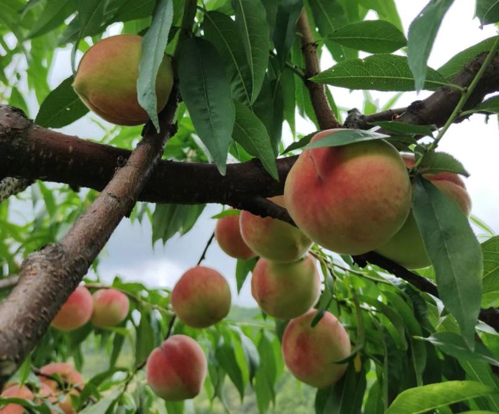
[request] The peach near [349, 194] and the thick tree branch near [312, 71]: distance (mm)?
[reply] 257 mm
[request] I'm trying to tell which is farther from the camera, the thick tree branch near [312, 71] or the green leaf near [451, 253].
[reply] the thick tree branch
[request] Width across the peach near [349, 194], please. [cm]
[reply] 7.2 cm
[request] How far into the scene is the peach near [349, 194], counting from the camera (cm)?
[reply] 48.5 cm
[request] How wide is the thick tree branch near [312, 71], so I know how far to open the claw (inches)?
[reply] 0.5 in
